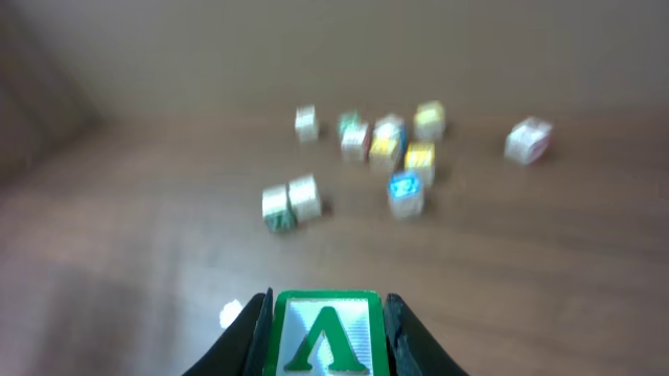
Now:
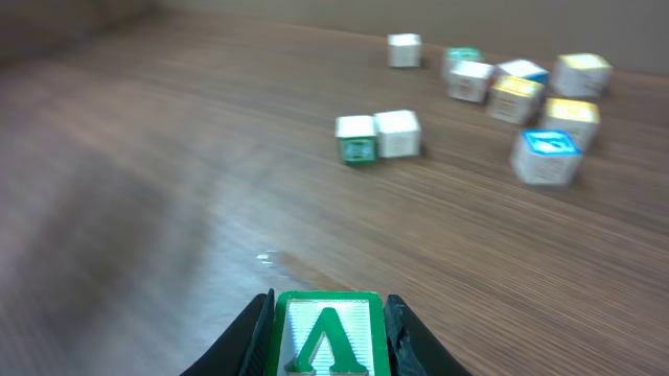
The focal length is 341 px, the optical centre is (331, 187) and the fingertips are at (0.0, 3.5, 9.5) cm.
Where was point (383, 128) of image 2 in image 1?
[294, 197]
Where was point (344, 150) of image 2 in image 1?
[268, 223]
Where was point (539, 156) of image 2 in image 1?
[396, 200]
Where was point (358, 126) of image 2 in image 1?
[277, 198]
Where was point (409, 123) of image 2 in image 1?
[312, 188]
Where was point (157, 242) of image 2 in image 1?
[140, 332]
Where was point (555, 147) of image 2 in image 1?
[405, 191]
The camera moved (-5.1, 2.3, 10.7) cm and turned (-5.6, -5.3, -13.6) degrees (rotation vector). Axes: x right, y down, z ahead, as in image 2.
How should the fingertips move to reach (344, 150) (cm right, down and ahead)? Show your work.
Same point in image 1: (268, 223)
Lens distortion: small
Corrected for the turn = (268, 223) rotated by (5.6, 5.3, 13.6) degrees = (297, 178)
Disparity in x = 297 - 344 = -47 px
Pixels from centre = 297 - 331 = -34 px
Depth = (focal length · move right - pixels from centre · move ahead) / disparity = (341 · (-5.1) - (-34) · 10.7) / (-47) = (-1739.1 - (-363.8)) / (-47) = -1375.3 / (-47) = 29.3 cm
Right of the camera = (x - centre x) · depth / focal length = (344 - 331) · 29.3 / 341 = 1.1 cm
Down from the camera = (y - centre y) · depth / focal length = (150 - 187) · 29.3 / 341 = -3.2 cm
Offset = (right, down, depth) - fingertips = (1.1, -3.2, 29.3) - (0.0, 3.5, 9.5) = (1.1, -6.7, 19.8) cm
Would closing now pinch that exact spot? no
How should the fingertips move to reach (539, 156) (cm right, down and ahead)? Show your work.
Same point in image 1: (396, 200)
Lens distortion: small
Corrected for the turn = (396, 200) rotated by (5.6, 5.3, 13.6) degrees = (428, 186)
Disparity in x = 428 - 539 = -111 px
Pixels from centre = 428 - 331 = 97 px
Depth = (focal length · move right - pixels from centre · move ahead) / disparity = (341 · (-5.1) - 97 · 10.7) / (-111) = (-1739.1 - 1037.9) / (-111) = -2777 / (-111) = 25.0 cm
Right of the camera ≈ 15.5 cm
Down from the camera ≈ -2.3 cm
Offset = (right, down, depth) - fingertips = (15.5, -2.3, 25.0) - (0.0, 3.5, 9.5) = (15.5, -5.8, 15.5) cm
Would closing now pinch that exact spot? no
